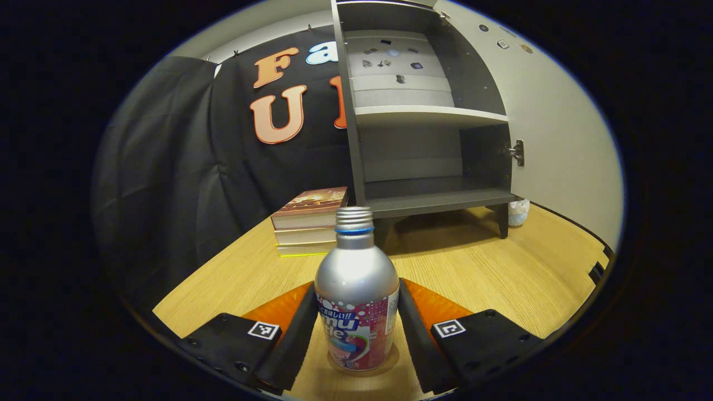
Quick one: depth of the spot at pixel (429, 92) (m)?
The spot at pixel (429, 92) sits about 0.480 m away.
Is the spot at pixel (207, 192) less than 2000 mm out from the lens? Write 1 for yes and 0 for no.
1
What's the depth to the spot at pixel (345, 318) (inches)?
It's about 3.7 in away.
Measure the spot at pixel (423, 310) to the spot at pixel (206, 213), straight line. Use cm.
Somewhere around 99.5 cm.
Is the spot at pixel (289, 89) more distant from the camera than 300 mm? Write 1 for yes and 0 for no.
1
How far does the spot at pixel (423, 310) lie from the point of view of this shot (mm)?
Estimated at 87 mm.
